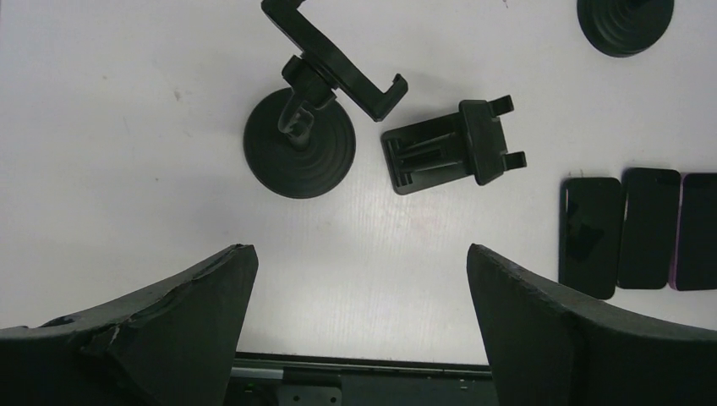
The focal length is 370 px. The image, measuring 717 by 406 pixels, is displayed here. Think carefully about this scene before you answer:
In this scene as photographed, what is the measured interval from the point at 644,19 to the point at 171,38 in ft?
1.701

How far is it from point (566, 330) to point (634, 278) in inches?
18.44

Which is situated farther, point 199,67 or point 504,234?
point 504,234

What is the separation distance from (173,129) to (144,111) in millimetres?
33

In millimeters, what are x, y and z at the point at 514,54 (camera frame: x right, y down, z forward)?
(170, -171, 410)

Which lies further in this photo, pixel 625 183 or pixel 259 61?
pixel 625 183

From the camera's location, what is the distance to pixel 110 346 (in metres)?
0.064

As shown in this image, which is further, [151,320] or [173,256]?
[173,256]

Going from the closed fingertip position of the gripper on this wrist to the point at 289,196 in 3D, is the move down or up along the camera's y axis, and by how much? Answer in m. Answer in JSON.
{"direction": "up", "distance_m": 0.029}

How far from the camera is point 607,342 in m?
0.062

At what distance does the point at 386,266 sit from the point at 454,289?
0.273ft

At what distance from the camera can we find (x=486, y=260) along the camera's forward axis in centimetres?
12.5

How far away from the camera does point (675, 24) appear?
0.435m

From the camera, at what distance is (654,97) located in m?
0.437

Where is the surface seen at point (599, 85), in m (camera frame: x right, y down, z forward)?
(0.278, -0.143, 0.427)

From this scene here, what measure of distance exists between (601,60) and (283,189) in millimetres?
396

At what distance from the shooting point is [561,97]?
421mm

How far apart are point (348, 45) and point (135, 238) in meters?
0.293

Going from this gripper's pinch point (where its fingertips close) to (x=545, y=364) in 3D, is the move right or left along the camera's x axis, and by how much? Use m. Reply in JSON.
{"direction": "right", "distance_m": 0.044}

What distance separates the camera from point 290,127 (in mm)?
211

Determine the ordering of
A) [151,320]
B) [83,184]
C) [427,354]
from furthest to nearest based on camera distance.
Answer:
1. [427,354]
2. [83,184]
3. [151,320]

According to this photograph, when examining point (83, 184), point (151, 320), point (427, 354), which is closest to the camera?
point (151, 320)

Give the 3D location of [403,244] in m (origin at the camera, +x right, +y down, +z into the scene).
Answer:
(0.044, 0.042, 0.403)

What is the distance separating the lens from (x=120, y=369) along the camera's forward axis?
2.65 inches

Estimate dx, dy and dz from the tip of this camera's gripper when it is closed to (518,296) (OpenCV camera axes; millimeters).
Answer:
(43, 6, -51)

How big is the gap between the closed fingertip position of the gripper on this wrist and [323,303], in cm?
26.2

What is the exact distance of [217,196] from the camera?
1.221 ft
